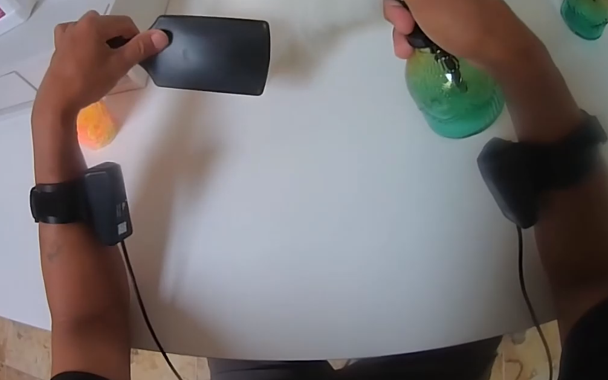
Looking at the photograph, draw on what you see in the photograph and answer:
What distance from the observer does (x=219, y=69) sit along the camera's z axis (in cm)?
32.8

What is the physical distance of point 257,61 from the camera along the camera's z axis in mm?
328

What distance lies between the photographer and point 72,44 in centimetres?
25.1

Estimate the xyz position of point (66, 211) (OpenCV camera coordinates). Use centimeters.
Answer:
(-20.2, 2.5, 27.3)

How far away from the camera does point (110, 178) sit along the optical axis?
0.913ft

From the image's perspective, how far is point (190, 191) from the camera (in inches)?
15.75

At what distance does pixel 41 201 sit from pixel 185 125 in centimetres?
20.8

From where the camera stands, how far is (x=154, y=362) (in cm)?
103.7

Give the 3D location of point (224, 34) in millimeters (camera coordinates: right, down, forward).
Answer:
(-72, -143, 315)

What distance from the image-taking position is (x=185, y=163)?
0.412 meters

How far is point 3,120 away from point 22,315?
1.196 feet

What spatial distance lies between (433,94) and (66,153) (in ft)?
1.003

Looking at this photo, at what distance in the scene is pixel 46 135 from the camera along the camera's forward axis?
256mm

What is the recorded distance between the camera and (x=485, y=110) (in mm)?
266

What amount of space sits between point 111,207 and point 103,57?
0.131m

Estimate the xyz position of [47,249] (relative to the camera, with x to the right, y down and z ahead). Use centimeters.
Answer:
(-22.4, 6.1, 27.0)
